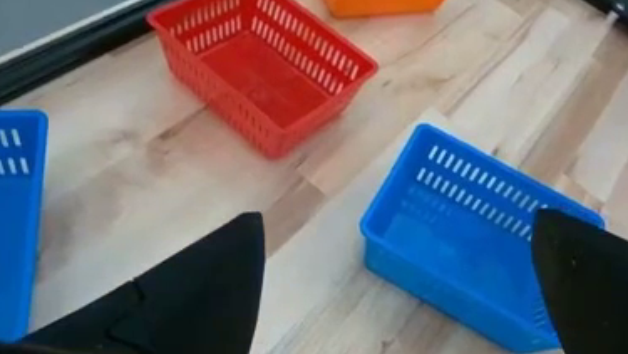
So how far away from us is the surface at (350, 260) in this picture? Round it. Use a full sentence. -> From where the picture was taken, the surface at (350, 260) is about 39 cm away.
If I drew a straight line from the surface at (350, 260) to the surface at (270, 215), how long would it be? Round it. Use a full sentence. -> The surface at (270, 215) lies at a distance from the surface at (350, 260) of about 7 cm.
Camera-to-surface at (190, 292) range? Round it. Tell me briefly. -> The surface at (190, 292) is at a depth of 7 cm.
